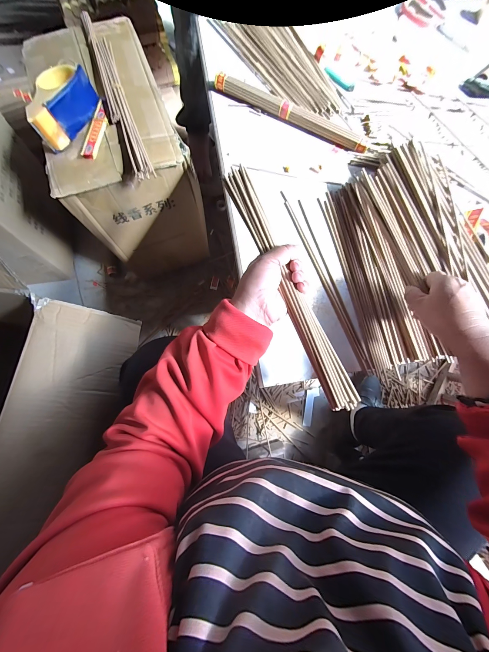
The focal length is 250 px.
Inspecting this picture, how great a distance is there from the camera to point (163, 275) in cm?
84.3

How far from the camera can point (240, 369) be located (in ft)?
0.903

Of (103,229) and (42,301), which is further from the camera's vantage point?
(103,229)

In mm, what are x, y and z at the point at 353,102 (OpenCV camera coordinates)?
(220, -450, 501)

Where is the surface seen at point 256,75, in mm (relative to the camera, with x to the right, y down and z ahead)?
(24, -510, 505)

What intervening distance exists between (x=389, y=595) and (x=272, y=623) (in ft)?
0.227

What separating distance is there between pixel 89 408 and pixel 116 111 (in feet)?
1.840

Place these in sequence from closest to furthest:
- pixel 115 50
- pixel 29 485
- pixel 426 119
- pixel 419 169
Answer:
1. pixel 29 485
2. pixel 419 169
3. pixel 426 119
4. pixel 115 50

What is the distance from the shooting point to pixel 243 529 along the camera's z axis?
17.2 centimetres

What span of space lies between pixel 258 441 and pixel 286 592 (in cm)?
62.7

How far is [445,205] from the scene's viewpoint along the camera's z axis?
1.296 ft

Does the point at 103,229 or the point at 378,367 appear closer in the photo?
the point at 378,367

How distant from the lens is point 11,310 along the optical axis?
2.150 ft

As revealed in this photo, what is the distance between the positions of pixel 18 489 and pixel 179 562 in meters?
0.360

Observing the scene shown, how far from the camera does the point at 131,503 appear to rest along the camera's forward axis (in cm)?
19.2

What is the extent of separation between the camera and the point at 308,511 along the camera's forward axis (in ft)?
0.661

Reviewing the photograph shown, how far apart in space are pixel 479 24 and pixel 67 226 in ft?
3.908

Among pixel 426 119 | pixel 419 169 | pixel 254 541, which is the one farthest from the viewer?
pixel 426 119

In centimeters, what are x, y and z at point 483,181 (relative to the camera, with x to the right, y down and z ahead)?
(44.8, -27.0, 46.6)

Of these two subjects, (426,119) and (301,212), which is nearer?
(301,212)

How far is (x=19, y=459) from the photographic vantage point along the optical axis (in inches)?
14.17

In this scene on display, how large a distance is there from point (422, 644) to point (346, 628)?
1.47 inches

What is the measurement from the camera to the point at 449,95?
499 millimetres
